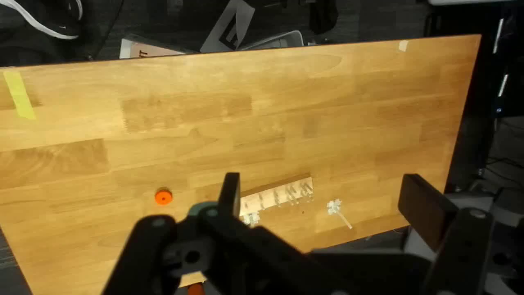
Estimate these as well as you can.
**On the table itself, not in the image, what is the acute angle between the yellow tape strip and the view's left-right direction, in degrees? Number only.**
88

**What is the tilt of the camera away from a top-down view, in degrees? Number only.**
28

